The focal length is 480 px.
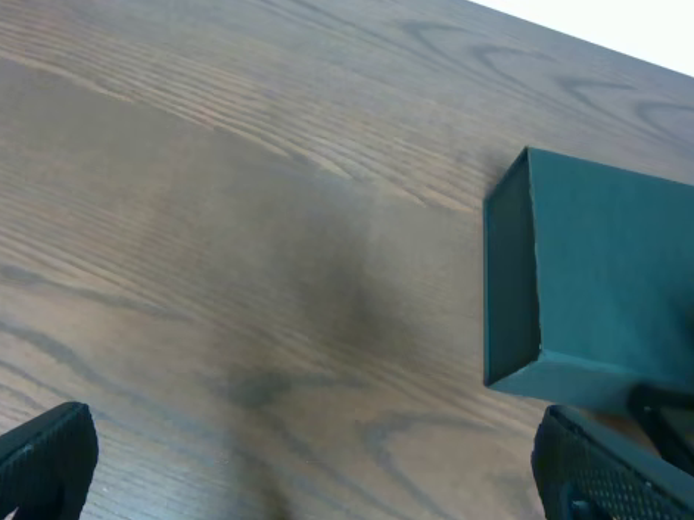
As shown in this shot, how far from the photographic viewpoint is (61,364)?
1.045 ft

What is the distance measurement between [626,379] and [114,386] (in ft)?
1.125

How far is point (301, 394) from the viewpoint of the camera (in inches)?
13.59

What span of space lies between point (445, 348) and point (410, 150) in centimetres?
20.1

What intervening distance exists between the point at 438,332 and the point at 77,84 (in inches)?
15.78

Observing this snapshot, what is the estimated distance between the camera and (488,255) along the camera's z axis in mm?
432

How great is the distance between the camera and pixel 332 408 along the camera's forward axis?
345 millimetres

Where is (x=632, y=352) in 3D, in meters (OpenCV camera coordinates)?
(0.186, 0.061, 0.324)

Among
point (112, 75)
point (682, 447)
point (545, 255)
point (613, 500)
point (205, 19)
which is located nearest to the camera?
point (613, 500)

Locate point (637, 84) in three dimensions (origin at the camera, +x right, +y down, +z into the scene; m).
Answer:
(0.353, -0.214, 0.606)

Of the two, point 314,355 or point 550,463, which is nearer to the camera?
point 550,463

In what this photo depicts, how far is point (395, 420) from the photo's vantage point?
35.1 centimetres

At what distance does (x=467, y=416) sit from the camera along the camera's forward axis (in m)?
0.363

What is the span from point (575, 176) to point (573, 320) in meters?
0.126

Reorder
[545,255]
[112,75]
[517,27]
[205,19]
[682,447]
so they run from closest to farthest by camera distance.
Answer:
[682,447] < [545,255] < [112,75] < [205,19] < [517,27]

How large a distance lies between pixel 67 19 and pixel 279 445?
0.470m

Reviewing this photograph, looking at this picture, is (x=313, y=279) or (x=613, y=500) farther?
(x=313, y=279)

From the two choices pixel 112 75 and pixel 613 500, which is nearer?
pixel 613 500

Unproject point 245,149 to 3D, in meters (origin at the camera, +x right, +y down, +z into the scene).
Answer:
(-0.095, -0.102, 0.438)

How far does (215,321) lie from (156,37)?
0.322 m

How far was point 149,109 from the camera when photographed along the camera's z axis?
437mm

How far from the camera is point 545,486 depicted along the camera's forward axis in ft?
0.309

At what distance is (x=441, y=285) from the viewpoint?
0.414 m
